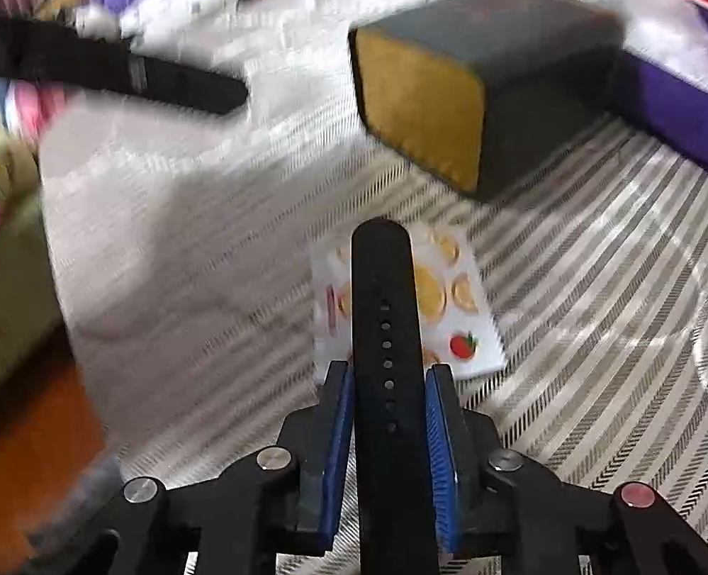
Q1. Between pixel (315, 424) and pixel (71, 5), how far is it in inches? Number only.
A1. 85.8

Q2. Between pixel (441, 227) and pixel (211, 52), how far is it in inches? Number only.
A2. 11.0

Q3. Between pixel (456, 265) and pixel (555, 157), how far is it in inches? Number only.
A3. 3.3

Q4. What's the camera's distance to pixel (456, 265) in inches? Number only.
A4. 6.3

Q5. What's the depth of pixel (315, 424) in this frame in inches? Number only.
A5. 3.7

Q6. For this image, determine the depth of pixel (211, 52). In inches, please. Number only.
A6. 12.6

